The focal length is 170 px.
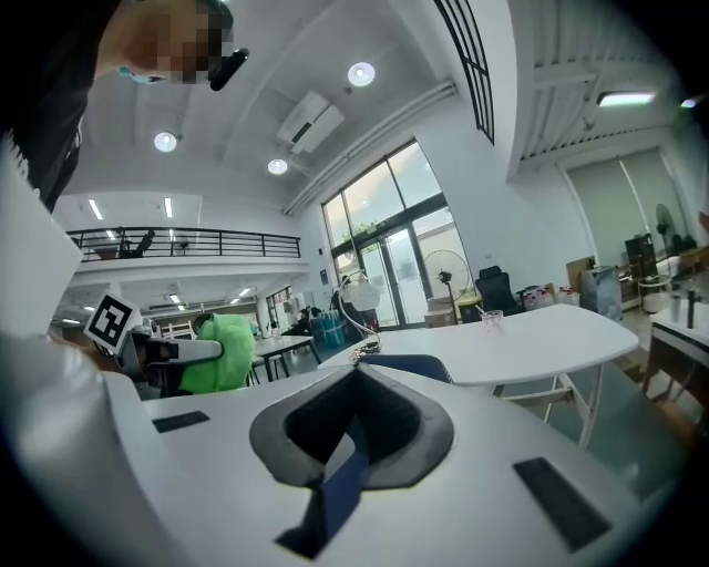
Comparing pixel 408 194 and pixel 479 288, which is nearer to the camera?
pixel 479 288

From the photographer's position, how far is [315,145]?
3.495 m

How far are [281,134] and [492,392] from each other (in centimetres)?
515.0

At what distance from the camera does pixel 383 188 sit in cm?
395.1

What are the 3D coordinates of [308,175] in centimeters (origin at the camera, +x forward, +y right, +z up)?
(456.4, -146.9, 329.4)

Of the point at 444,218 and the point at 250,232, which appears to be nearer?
the point at 444,218

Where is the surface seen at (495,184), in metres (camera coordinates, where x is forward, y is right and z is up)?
(2.225, 2.494, 1.751)

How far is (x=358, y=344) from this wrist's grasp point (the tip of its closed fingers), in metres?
0.964

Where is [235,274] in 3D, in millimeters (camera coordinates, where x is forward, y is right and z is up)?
(3712, -3057, 205)

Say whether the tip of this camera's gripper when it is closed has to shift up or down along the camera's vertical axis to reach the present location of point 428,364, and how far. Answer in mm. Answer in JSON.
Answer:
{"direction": "down", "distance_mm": 170}

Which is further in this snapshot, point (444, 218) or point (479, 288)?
point (444, 218)

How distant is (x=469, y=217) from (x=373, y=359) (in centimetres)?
329.7

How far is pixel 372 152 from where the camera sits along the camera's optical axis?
3.625 meters

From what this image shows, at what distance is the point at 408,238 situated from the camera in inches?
143.65

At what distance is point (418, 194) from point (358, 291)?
143.86 inches

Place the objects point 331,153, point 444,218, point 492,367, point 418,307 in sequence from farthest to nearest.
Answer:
point 331,153 → point 418,307 → point 444,218 → point 492,367

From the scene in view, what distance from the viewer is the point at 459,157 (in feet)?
8.405

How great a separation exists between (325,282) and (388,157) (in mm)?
3891

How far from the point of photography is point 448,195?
2860 millimetres

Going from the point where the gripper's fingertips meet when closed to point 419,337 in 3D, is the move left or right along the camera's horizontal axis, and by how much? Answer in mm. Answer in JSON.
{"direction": "right", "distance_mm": 347}

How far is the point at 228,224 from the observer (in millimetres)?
3950

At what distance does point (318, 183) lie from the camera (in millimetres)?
4465

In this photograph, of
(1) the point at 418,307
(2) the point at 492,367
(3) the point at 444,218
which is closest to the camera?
(2) the point at 492,367

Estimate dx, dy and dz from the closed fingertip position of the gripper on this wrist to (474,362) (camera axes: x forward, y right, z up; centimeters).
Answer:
(31.7, 37.1, -19.5)

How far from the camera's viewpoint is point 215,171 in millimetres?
3522

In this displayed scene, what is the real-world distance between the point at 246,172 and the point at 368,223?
4.228m

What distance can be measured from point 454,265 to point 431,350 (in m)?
2.998
